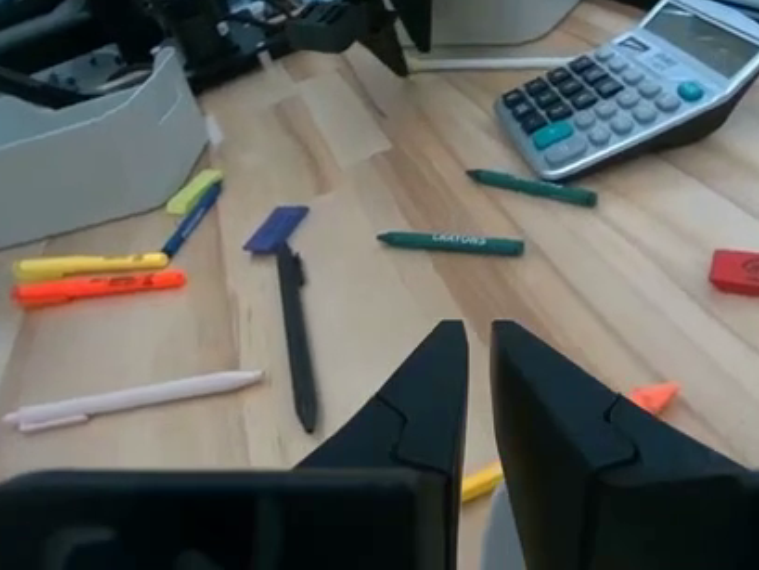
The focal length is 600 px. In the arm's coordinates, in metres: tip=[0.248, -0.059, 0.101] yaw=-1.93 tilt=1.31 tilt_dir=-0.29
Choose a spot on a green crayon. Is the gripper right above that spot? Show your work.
Green crayon: at (401, 238)
Where the gripper would land: below the picture
Error right in the picture ≈ -0.058 m
Error up in the picture ≈ 0.199 m
Picture right, in the arm's axes = (cos(yaw), sin(yaw)) = (cos(-1.93), sin(-1.93)) = (-0.352, -0.936)
Picture up, in the arm's axes = (-sin(yaw), cos(yaw)) = (0.936, -0.352)
Move = error right * picture right + error up * picture up = -0.058 * (-0.352, -0.936) + 0.199 * (0.936, -0.352) = (0.207, -0.016) m
Target = tip + move = (0.248, -0.059) + (0.207, -0.016) = (0.455, -0.075) m
Distance to move = sqrt(0.207^2 + (-0.016)^2) = 0.208 m
Lined up (within 0.02 m)? 0.208 >= 0.02, so no
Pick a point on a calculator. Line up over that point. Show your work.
Calculator: at (641, 97)
Where the gripper would land: below the picture
Error right in the picture ≈ 0.096 m
Error up in the picture ≈ 0.263 m
Picture right, in the arm's axes = (cos(yaw), sin(yaw)) = (cos(-1.93), sin(-1.93)) = (-0.352, -0.936)
Picture up, in the arm's axes = (-sin(yaw), cos(yaw)) = (0.936, -0.352)
Move = error right * picture right + error up * picture up = 0.096 * (-0.352, -0.936) + 0.263 * (0.936, -0.352) = (0.212, -0.182) m
Target = tip + move = (0.248, -0.059) + (0.212, -0.182) = (0.460, -0.241) m
Distance to move = sqrt(0.212^2 + (-0.182)^2) = 0.279 m
Lined up before the move (within 0.02 m)? 0.279 >= 0.02, so no
